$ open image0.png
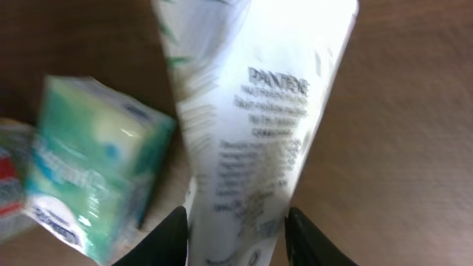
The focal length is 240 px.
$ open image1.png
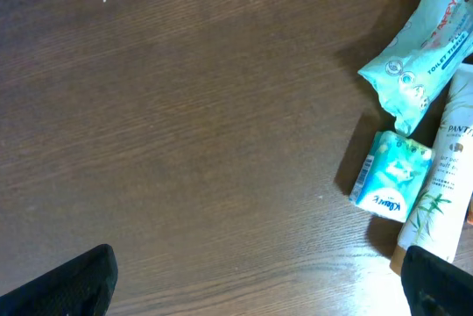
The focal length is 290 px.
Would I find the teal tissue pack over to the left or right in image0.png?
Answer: Left.
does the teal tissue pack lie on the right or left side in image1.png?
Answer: Right.
